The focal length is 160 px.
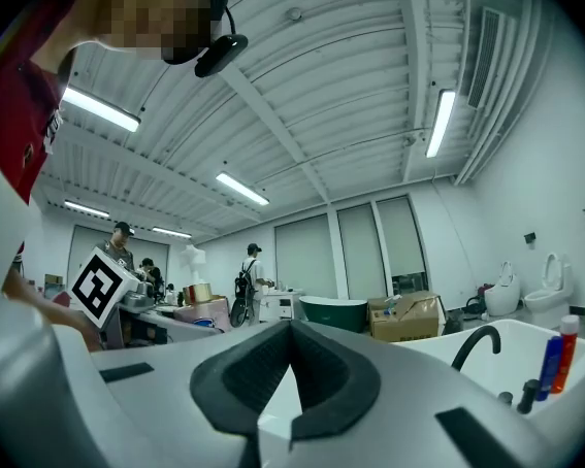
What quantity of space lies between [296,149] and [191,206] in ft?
10.131

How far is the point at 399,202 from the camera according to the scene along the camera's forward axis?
3193mm

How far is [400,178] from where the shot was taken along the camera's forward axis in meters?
2.937

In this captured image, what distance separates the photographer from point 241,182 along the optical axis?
2.530 m

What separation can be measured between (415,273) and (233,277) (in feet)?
16.049

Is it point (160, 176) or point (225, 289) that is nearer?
point (160, 176)

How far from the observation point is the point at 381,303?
7.189 feet

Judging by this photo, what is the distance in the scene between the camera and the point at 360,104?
63.15 inches

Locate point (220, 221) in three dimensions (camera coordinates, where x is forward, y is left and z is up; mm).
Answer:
(4690, 2294, 428)

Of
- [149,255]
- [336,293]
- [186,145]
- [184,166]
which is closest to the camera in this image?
[186,145]

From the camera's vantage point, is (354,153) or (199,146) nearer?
(199,146)

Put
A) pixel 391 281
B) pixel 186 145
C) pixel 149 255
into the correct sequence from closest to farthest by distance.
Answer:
pixel 186 145 < pixel 391 281 < pixel 149 255

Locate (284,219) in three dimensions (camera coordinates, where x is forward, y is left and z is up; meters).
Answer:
(4.401, 0.233, 0.427)

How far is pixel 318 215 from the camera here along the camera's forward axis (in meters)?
4.017

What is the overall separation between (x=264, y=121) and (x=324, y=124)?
861 millimetres

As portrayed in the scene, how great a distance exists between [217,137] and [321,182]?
7.129 ft

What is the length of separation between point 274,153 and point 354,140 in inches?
50.42

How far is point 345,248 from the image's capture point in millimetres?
3569

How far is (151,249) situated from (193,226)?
234.9 cm

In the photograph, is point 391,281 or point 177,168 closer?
point 177,168

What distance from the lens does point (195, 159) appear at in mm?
2227

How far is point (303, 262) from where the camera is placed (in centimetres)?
390.8

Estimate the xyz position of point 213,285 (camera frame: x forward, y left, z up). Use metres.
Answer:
(5.007, 2.834, -1.800)
